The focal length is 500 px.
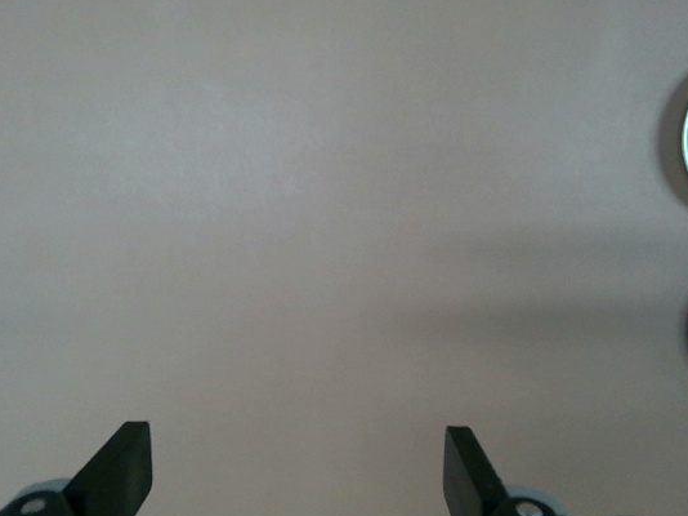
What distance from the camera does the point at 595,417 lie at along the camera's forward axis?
2.044 feet

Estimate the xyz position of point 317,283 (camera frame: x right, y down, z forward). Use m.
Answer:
(-0.033, 0.031, 0.618)

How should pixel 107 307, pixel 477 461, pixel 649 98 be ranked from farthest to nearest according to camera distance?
pixel 107 307 > pixel 649 98 > pixel 477 461

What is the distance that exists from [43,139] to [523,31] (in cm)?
59.2

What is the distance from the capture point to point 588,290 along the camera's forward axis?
60.5 centimetres

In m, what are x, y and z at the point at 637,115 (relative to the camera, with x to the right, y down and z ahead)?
(0.335, -0.163, 0.578)

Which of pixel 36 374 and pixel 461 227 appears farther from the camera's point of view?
pixel 36 374

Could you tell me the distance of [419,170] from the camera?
0.595 m

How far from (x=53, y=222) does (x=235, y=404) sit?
1.078 feet

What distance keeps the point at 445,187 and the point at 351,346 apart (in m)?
0.225

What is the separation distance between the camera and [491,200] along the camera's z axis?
0.596 meters

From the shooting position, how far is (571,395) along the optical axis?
621mm

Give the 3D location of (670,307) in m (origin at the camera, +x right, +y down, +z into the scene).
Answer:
(0.390, 0.059, 0.603)

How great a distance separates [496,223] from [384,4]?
0.937ft

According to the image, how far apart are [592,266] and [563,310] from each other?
62 millimetres

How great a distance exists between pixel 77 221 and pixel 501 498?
0.637 metres

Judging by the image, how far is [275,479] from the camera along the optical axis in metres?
0.651

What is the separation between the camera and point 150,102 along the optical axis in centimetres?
59.9

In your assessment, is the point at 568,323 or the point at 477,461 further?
the point at 568,323

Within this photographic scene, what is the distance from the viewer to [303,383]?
0.634m

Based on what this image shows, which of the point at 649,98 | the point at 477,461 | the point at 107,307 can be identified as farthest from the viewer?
the point at 107,307

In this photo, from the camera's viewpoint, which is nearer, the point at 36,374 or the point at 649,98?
the point at 649,98

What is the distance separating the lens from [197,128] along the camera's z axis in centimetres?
60.0
